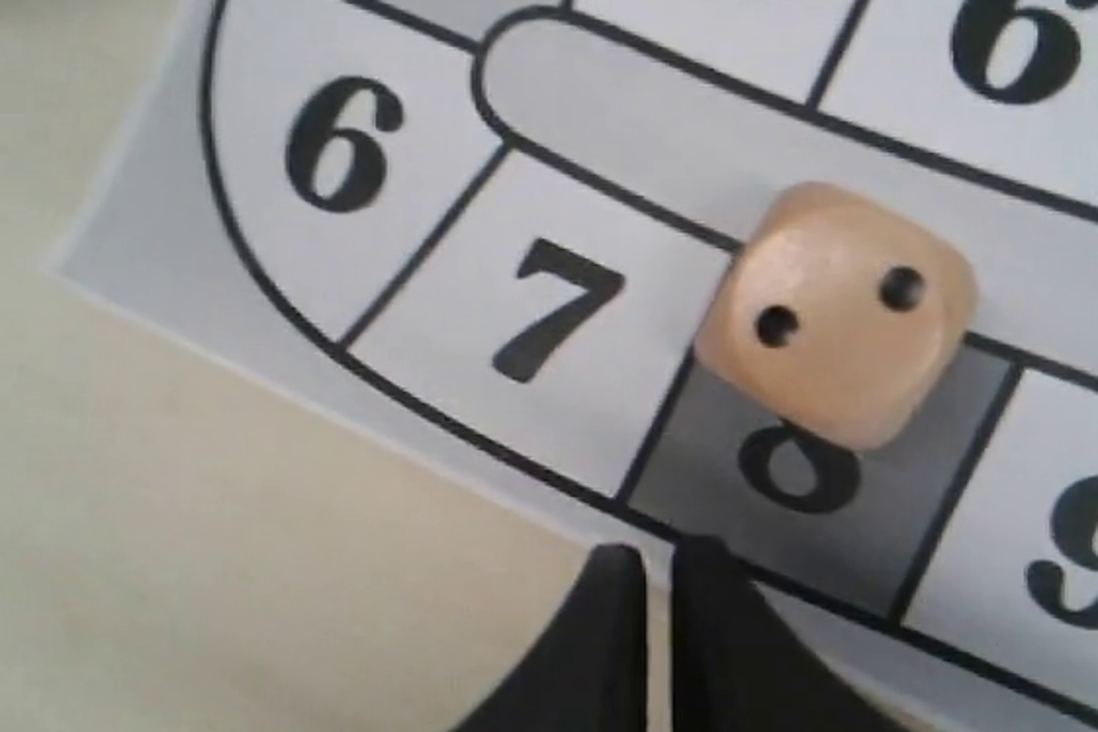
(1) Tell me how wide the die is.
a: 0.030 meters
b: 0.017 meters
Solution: a
